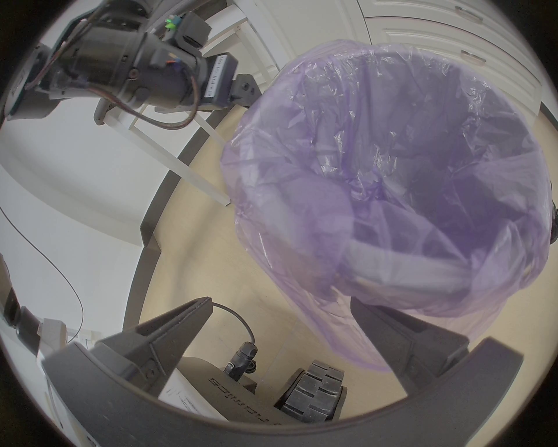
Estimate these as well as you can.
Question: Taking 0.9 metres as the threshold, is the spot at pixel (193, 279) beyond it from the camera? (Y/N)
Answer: N

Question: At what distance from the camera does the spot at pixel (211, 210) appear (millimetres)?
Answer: 521 millimetres

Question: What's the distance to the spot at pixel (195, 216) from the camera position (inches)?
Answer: 22.2 inches

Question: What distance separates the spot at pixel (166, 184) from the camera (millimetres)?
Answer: 787 millimetres

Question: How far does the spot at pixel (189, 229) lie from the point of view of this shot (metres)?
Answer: 0.556 metres

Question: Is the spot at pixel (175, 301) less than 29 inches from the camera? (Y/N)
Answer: Y

